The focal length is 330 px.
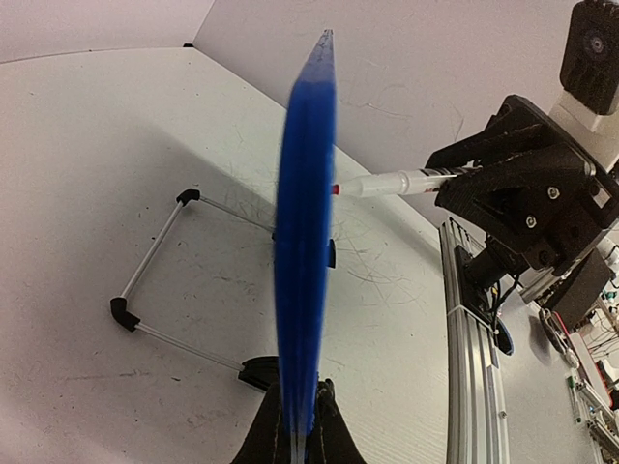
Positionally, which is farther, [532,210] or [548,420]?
[548,420]

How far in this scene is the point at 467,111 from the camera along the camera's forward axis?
0.588 metres

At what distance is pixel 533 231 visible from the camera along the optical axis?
5.78 inches

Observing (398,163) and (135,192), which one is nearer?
(135,192)

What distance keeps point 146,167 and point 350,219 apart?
0.290 m

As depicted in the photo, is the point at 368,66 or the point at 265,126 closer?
the point at 265,126

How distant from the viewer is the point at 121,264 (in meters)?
0.227

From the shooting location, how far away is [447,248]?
0.609 meters

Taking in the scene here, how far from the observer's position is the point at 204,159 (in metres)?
0.385

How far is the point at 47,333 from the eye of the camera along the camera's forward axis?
0.518ft

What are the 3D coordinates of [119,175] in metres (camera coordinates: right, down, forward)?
(-0.178, -0.049, 0.287)

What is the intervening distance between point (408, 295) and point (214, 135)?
0.344 m

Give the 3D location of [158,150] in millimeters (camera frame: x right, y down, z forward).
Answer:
(-164, -86, 346)

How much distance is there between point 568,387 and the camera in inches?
20.93

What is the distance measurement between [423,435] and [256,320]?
19.8cm

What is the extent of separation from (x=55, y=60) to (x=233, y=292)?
1.428 feet

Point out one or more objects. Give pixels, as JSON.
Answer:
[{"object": "wire stand", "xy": [151, 251]}]

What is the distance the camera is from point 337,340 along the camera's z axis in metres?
0.295
